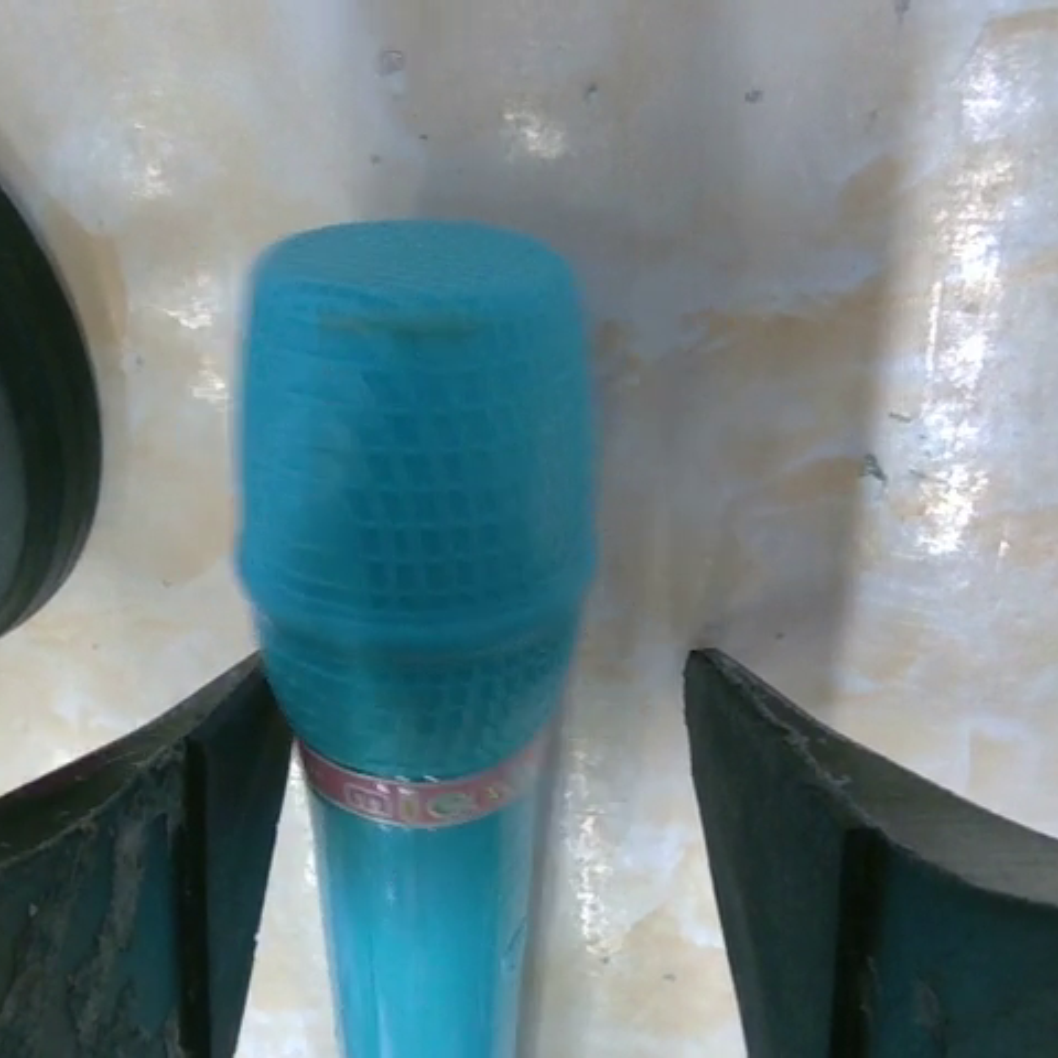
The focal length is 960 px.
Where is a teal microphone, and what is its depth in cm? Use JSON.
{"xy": [415, 428], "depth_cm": 10.3}
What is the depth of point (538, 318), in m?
0.11
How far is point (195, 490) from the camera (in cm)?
15.5
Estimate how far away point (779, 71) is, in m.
0.11
